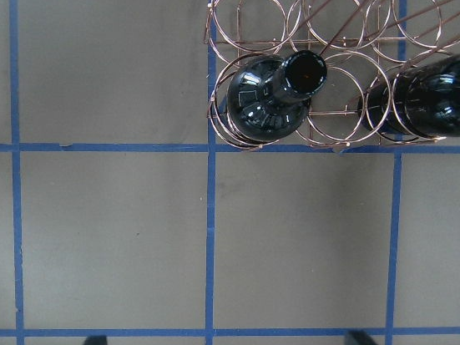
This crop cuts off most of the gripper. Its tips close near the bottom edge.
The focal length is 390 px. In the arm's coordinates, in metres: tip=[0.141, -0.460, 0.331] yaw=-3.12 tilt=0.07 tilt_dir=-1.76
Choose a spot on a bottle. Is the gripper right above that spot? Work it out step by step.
Bottle: at (256, 82)
Spot straight below the gripper: (201, 237)
Error right in the image: about 0.040 m
Error up in the image: about 0.146 m
Image right, in the arm's axes = (cos(yaw), sin(yaw)) = (cos(-3.12), sin(-3.12)) = (-1.000, -0.022)
Image up, in the arm's axes = (-sin(yaw), cos(yaw)) = (0.022, -1.000)
Move = error right * image right + error up * image up = 0.040 * (-1.000, -0.022) + 0.146 * (0.022, -1.000) = (-0.037, -0.147) m
Goal = tip + move = (0.141, -0.460) + (-0.037, -0.147) = (0.104, -0.607) m
Length of the move = sqrt((-0.037)^2 + (-0.147)^2) = 0.152 m
Lined up (within 0.02 m)? 0.152 >= 0.02, so no
